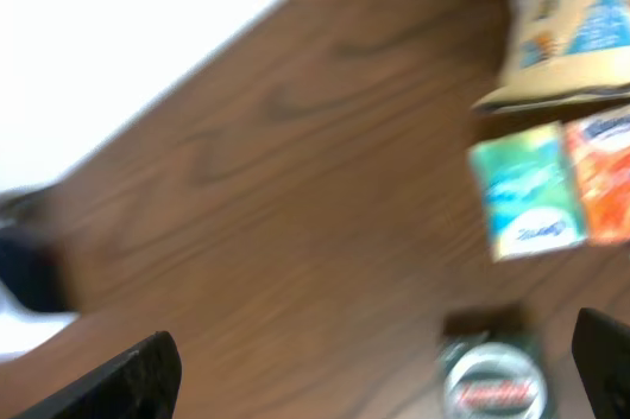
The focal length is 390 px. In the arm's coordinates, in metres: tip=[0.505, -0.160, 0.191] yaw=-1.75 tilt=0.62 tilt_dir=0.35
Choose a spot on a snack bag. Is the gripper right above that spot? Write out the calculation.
Snack bag: at (624, 150)
Going straight down, the gripper lands at: (457, 284)
Gap right in the picture ≈ 0.099 m
Gap up in the picture ≈ 0.082 m
Picture right, in the arm's axes = (cos(yaw), sin(yaw)) = (cos(-1.75), sin(-1.75)) = (-0.178, -0.984)
Picture up, in the arm's axes = (-sin(yaw), cos(yaw)) = (0.984, -0.178)
Move = gap right × picture right + gap up × picture up = 0.099 × (-0.178, -0.984) + 0.082 × (0.984, -0.178) = (0.063, -0.112) m
Goal = tip + move = (0.505, -0.160) + (0.063, -0.112) = (0.568, -0.272) m
Distance to move = √(0.063² + (-0.112)²) = 0.129 m
Lined up (within 0.02 m)? 0.129 ≥ 0.02, so no
